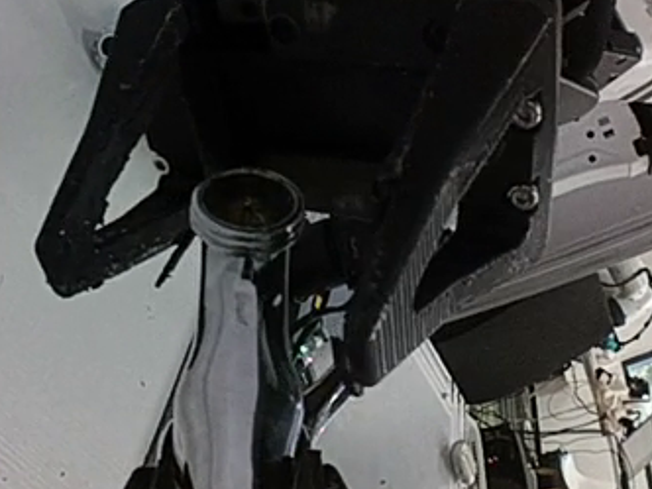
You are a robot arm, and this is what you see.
(1) How much distance separates the camera from the silver faucet @ (226, 368)? Round it. Tell me briefly.
Solution: Maybe 4 in.
(2) How much distance separates the camera from the spot at (183, 291)? Round it. Tell me briefly.
Solution: Maybe 20 in.
(3) How much distance separates the camera from the spot at (421, 246)? Round it. Tell me briefly.
Solution: Maybe 4 in.
(4) How much distance separates the camera from the spot at (273, 297)? Round it. Tell me briefly.
Solution: Maybe 4 in.
(5) How much distance separates the camera from the spot at (10, 22)? Round it. Tell me briefly.
Solution: Maybe 16 in.
(6) How much distance separates the camera from the spot at (215, 4)? Round it. Tell me briefly.
Solution: Maybe 7 in.
(7) Could you figure out which of the spot at (97, 57) and the spot at (348, 189) is farther away? Tell me briefly.
Solution: Looks like the spot at (97, 57).
